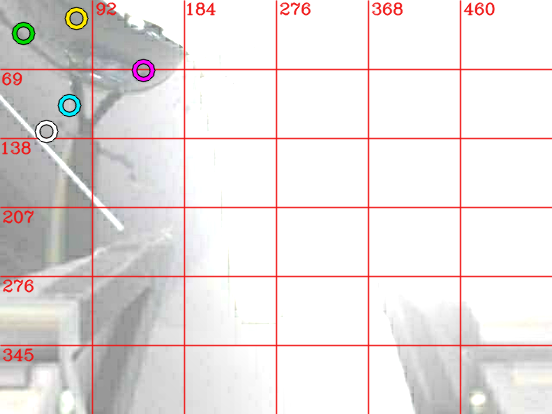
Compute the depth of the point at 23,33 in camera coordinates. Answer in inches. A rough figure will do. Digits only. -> 9
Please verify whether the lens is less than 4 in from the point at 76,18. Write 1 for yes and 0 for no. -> 0
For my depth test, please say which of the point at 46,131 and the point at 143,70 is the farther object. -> point at 143,70
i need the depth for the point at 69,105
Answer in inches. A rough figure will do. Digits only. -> 10
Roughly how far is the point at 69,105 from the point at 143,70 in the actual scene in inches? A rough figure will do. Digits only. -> 2
